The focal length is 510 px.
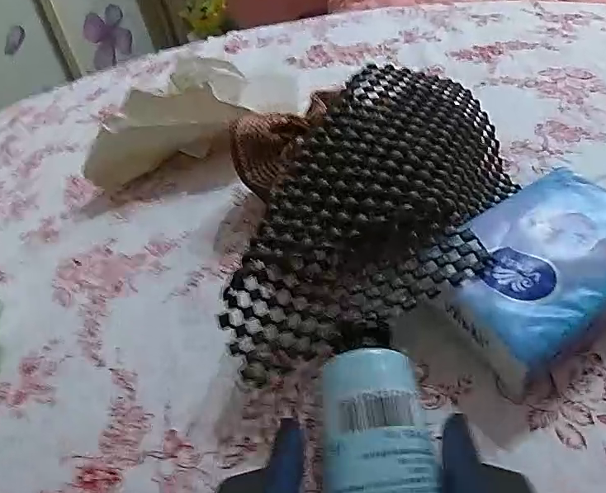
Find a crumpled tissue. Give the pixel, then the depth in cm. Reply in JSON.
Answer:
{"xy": [166, 125], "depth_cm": 23.2}

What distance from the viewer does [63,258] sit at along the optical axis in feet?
0.732

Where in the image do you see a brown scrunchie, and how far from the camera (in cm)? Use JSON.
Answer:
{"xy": [269, 141], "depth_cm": 18.9}

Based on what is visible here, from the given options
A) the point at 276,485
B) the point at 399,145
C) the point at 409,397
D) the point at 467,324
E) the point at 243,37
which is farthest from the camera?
the point at 243,37

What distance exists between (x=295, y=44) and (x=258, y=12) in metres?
1.700

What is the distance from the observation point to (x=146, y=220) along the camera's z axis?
0.226 metres

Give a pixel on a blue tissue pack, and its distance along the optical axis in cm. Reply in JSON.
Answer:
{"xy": [558, 273], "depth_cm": 12.5}

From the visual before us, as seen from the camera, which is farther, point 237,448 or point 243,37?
point 243,37

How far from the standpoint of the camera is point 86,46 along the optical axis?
157.6 cm

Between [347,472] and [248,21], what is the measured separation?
203.9 cm

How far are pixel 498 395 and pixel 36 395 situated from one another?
158 mm

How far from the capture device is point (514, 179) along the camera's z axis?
0.187 meters

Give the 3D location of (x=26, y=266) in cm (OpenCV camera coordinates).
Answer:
(-14.0, 0.6, 22.9)

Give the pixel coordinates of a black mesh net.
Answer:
(376, 199)

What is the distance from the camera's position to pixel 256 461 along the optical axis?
12.9 cm

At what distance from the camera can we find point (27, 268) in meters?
0.227

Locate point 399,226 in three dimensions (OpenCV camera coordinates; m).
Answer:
(0.027, -0.006, 0.143)

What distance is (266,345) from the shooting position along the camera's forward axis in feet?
0.450

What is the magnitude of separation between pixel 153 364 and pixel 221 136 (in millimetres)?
120

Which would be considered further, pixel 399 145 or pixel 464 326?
pixel 399 145

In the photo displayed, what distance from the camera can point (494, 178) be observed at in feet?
0.550
